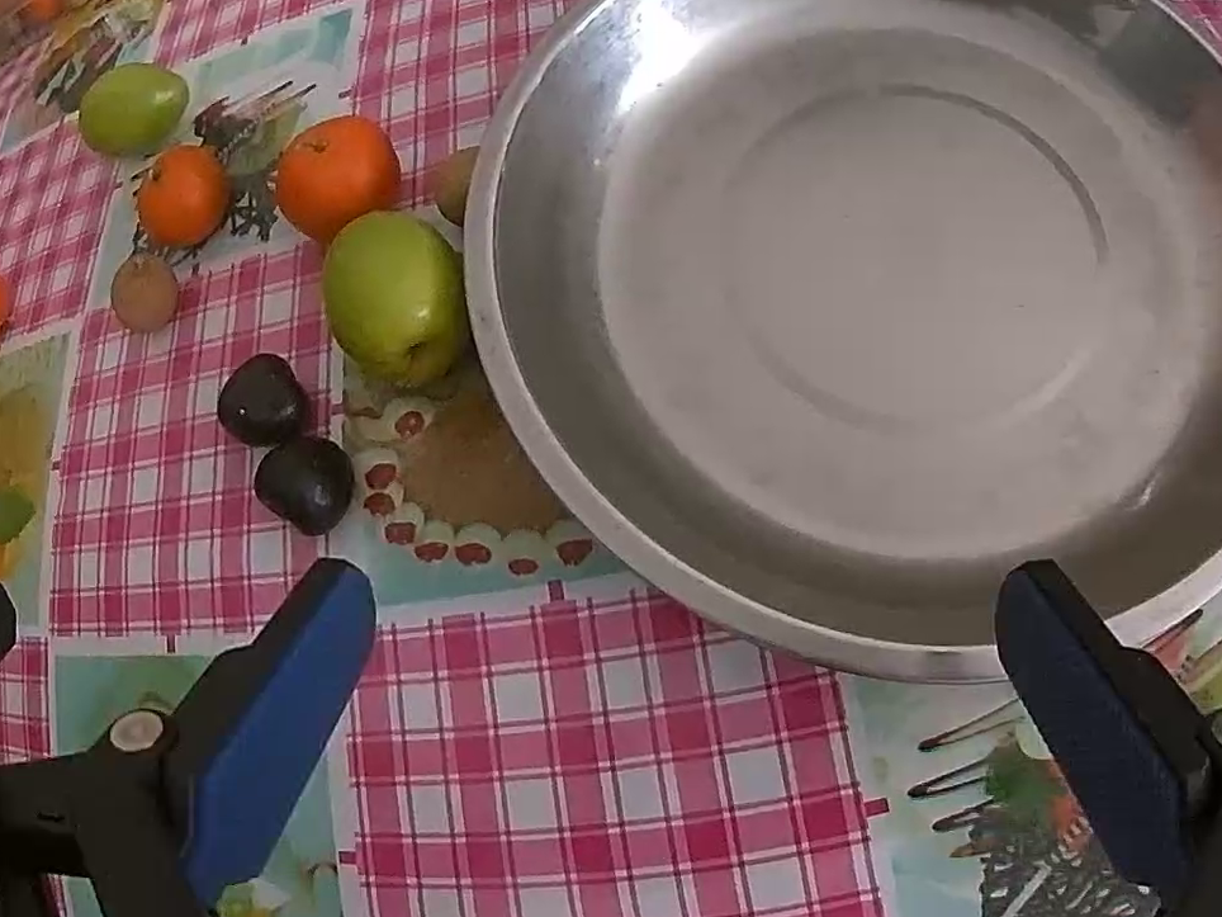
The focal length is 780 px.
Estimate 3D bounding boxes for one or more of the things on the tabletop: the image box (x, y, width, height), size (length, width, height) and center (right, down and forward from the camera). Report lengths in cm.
green apple: [322, 211, 148, 176], [4.1, 3.7, 3.1], [-5.3, -3.7, 19.6] cm

